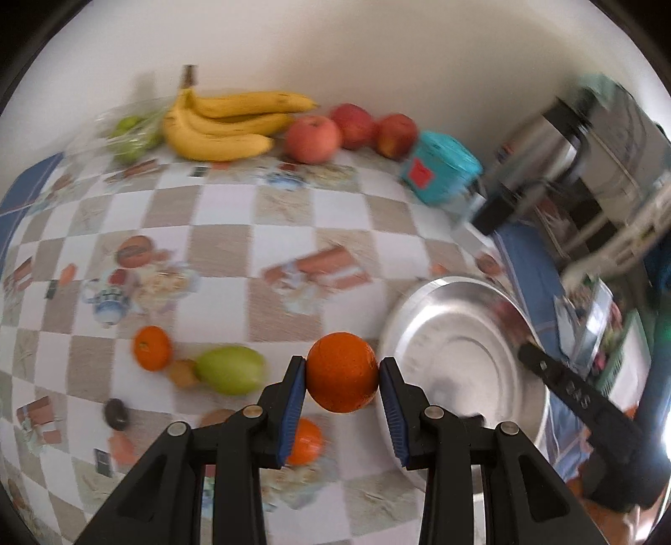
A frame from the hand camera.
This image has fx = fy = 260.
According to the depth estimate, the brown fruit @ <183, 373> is 0.16 m from the camera.
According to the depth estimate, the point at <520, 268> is 0.35 m from the camera.
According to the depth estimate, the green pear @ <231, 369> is 0.16 m from the camera.
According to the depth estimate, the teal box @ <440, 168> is 0.29 m from the camera.
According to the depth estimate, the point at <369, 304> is 0.25 m from the camera.
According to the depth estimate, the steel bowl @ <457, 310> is 0.27 m from the camera.
